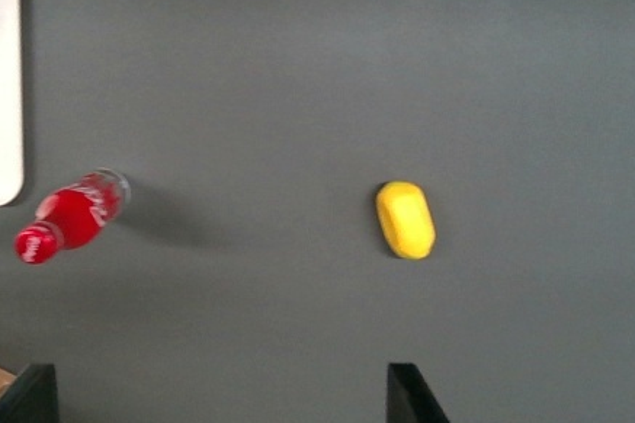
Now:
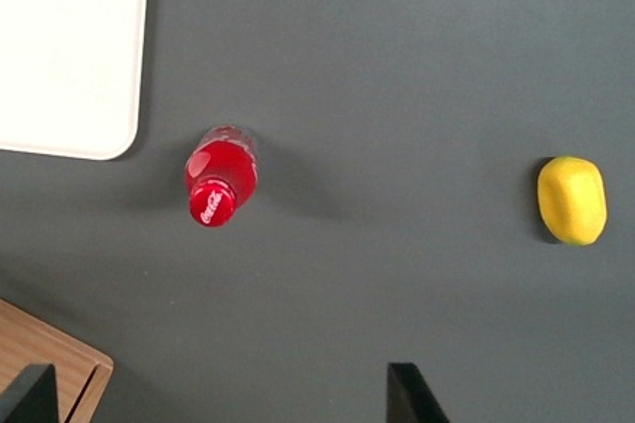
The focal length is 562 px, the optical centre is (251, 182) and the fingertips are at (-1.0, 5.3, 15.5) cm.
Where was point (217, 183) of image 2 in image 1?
[37, 229]
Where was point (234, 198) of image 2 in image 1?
[57, 240]
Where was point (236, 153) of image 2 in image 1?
[77, 199]
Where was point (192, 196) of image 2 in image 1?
[18, 241]
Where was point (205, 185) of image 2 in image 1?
[26, 231]
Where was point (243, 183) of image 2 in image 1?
[77, 226]
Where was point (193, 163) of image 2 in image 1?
[42, 209]
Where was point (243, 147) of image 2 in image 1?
[86, 193]
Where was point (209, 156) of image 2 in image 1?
[56, 203]
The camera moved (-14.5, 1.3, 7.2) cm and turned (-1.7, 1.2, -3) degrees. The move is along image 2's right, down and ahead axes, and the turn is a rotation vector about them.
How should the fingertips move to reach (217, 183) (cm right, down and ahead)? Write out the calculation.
Same point in image 1: (37, 229)
Lens distortion: small
Without the rotation = (37, 229) rotated by (1.7, -1.2, 3) degrees = (22, 201)
Parallax in x = 22 - 217 = -195 px
Pixels from centre = 22 - 251 = -229 px
Depth = (focal length * move right - pixels from centre * move ahead) / parallax = (562 * (-14.5) - (-229) * 7.2) / (-195) = (-8149 - (-1648.8)) / (-195) = -6500.2 / (-195) = 33.3 cm
Right of the camera = (x - centre x) * depth / focal length = (217 - 251) * 33.3 / 562 = -2.0 cm
Down from the camera = (y - centre y) * depth / focal length = (183 - 182) * 33.3 / 562 = 0.1 cm
From the fingertips = (right, down, depth) - fingertips = (-2.0, 0.1, 33.3) - (-1.0, 5.3, 15.5) = (-1.0, -5.2, 17.8) cm
Between the fingers? no
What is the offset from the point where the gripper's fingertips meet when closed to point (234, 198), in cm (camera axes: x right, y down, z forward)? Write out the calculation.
Same point in image 1: (57, 240)
Lens distortion: small
Without the rotation = (57, 240) rotated by (1.7, -1.2, 3) degrees = (42, 213)
Parallax in x = 42 - 234 = -192 px
Pixels from centre = 42 - 251 = -209 px
Depth = (focal length * move right - pixels from centre * move ahead) / parallax = (562 * (-14.5) - (-209) * 7.2) / (-192) = (-8149 - (-1504.8)) / (-192) = -6644.2 / (-192) = 34.6 cm
Right of the camera = (x - centre x) * depth / focal length = (234 - 251) * 34.6 / 562 = -1.0 cm
Down from the camera = (y - centre y) * depth / focal length = (198 - 182) * 34.6 / 562 = 1.0 cm
From the fingertips = (right, down, depth) - fingertips = (-1.0, 1.0, 34.6) - (-1.0, 5.3, 15.5) = (0.0, -4.3, 19.1) cm
Between the fingers? no
